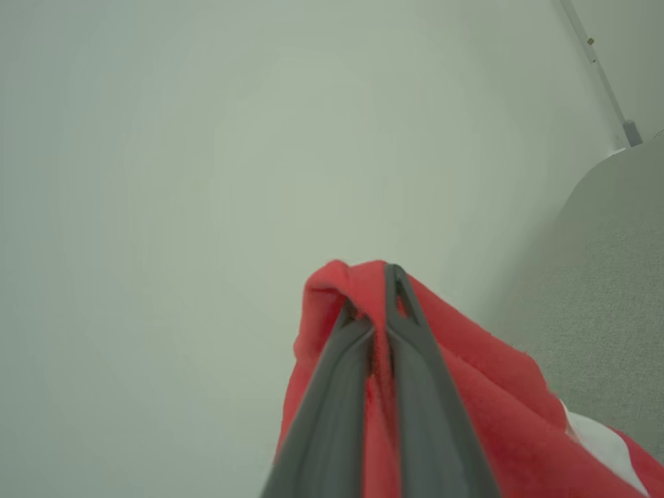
How much distance separates the camera from the surface at 20,313? Reply in plain English.
The surface at 20,313 is at a depth of 34.1 cm.
Depth estimate for the surface at 314,182, please. Reply in plain English.
The camera's distance to the surface at 314,182 comes out to 44.1 cm.
Give an estimate of the distance between the surface at 20,313 and the surface at 314,182. Reply in plain English.
distance from the surface at 20,313 to the surface at 314,182 is roughly 32.2 cm
Estimate how far the surface at 133,117 lies from the surface at 236,73 in the physical scene. Reply in plain English.
The surface at 236,73 and the surface at 133,117 sit about 12.1 cm from each other.
